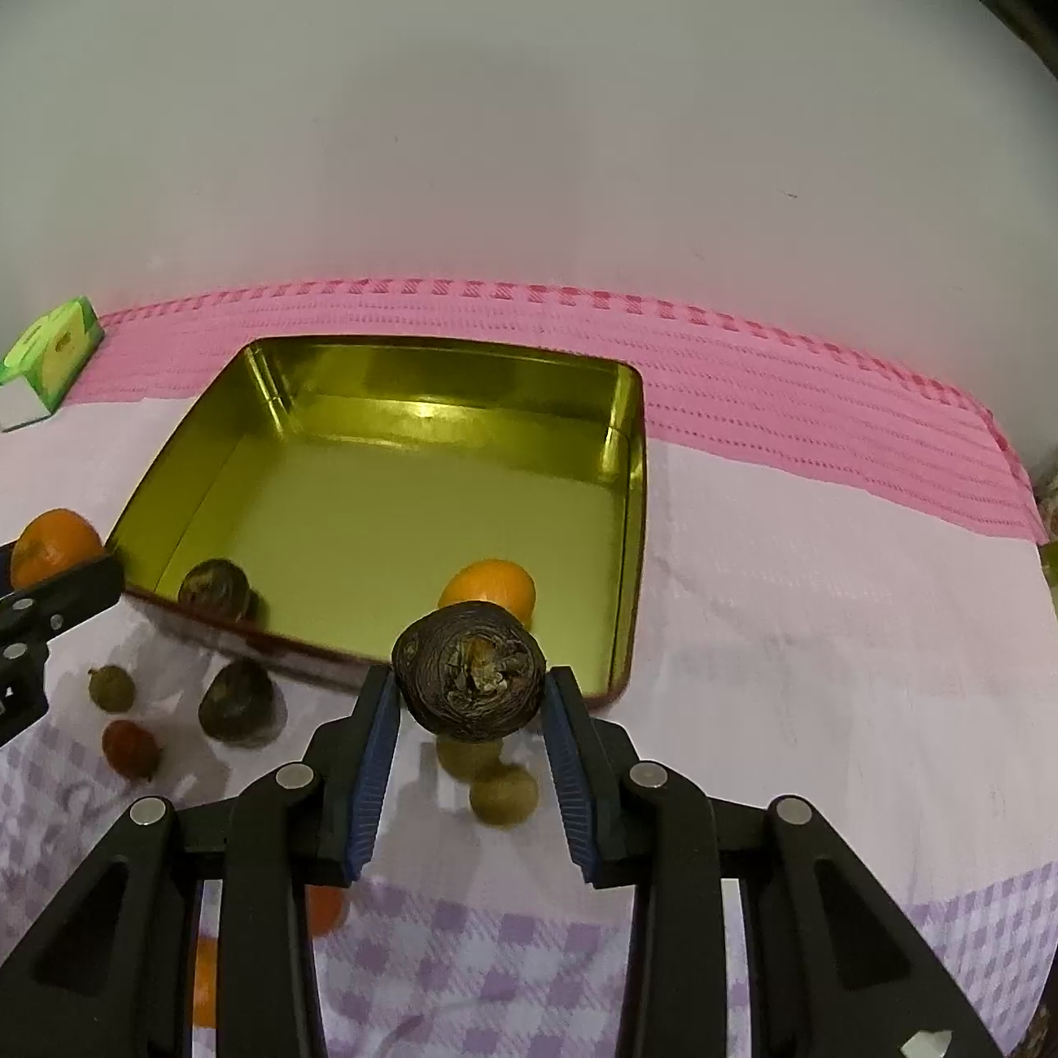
Please estimate how far the orange near (501, 582) lies from the dark wrinkled fruit near (469, 670). 8.6 centimetres.
For my lab report, what is the width of the dark wrinkled fruit near (469, 670)? 3.3 centimetres.
Can you tell me whether the dark brown fruit near (130, 751) or the dark wrinkled fruit near (469, 670) is closer to the camera? The dark wrinkled fruit.
